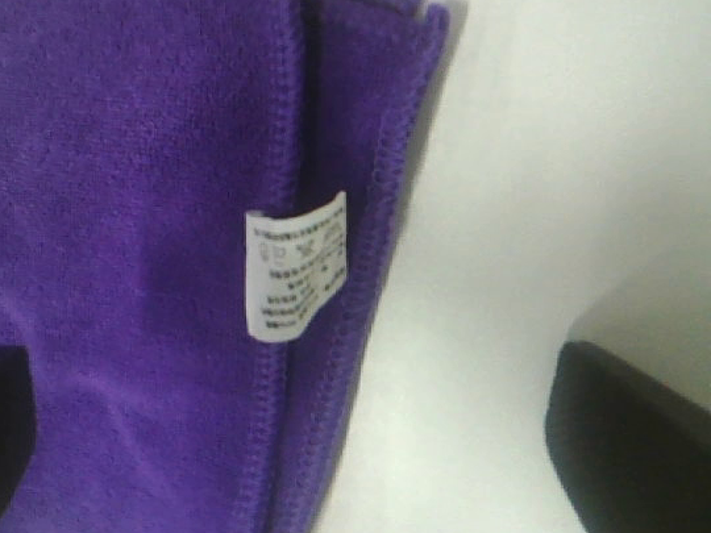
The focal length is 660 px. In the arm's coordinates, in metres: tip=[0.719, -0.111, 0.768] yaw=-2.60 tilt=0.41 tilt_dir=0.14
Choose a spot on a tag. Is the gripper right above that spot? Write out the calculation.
Tag: at (296, 269)
Where the gripper would land: (335, 338)
Offset right in the picture: about -0.003 m
Offset up in the picture: about 0.020 m
Picture right, in the arm's axes = (cos(yaw), sin(yaw)) = (cos(-2.60), sin(-2.60)) = (-0.857, -0.516)
Picture up, in the arm's axes = (-sin(yaw), cos(yaw)) = (0.516, -0.857)
Move = offset right * picture right + offset up * picture up = -0.003 * (-0.857, -0.516) + 0.020 * (0.516, -0.857) = (0.013, -0.016) m
Target = tip + move = (0.719, -0.111) + (0.013, -0.016) = (0.732, -0.127) m
Length of the move = sqrt(0.013^2 + (-0.016)^2) = 0.021 m
Lined up (within 0.02 m)? 0.021 >= 0.02, so no
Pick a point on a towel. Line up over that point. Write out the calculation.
Towel: at (78, 230)
Where the gripper would land: (335, 338)
Offset right in the picture: about -0.066 m
Offset up in the picture: about 0.019 m
Picture right, in the arm's axes = (cos(yaw), sin(yaw)) = (cos(-2.60), sin(-2.60)) = (-0.857, -0.516)
Picture up, in the arm's axes = (-sin(yaw), cos(yaw)) = (0.516, -0.857)
Move = offset right * picture right + offset up * picture up = -0.066 * (-0.857, -0.516) + 0.019 * (0.516, -0.857) = (0.066, 0.018) m
Target = tip + move = (0.719, -0.111) + (0.066, 0.018) = (0.785, -0.093) m
Length of the move = sqrt(0.066^2 + 0.018^2) = 0.068 m
Lined up already (within 0.02 m)? 0.068 >= 0.02, so no
